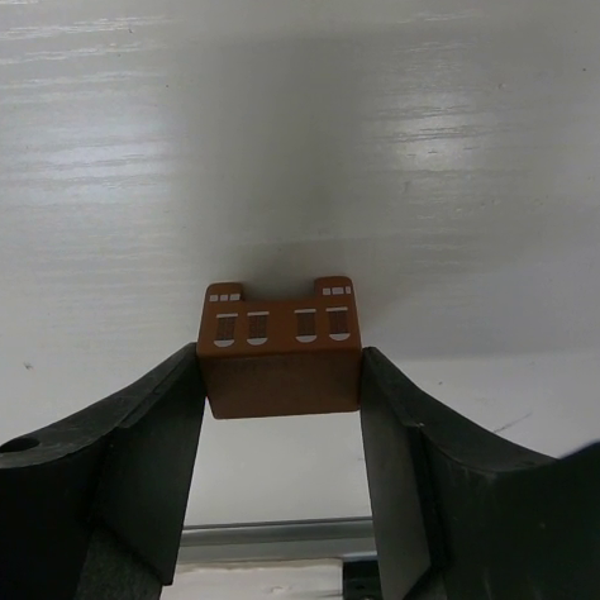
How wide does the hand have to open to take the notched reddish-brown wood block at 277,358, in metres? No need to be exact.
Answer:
approx. 0.04 m
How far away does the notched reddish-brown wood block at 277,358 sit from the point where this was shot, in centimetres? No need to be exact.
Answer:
approx. 13 cm
